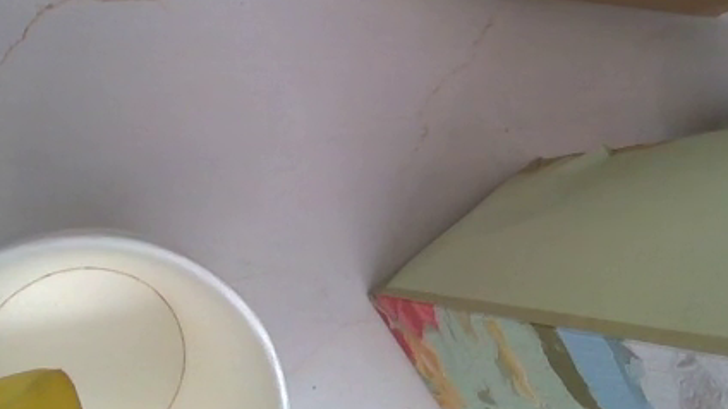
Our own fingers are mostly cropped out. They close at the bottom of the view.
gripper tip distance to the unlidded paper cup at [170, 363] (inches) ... 6.1
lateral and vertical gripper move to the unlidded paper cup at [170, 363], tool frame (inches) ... left: 3.2, then down: 3.5
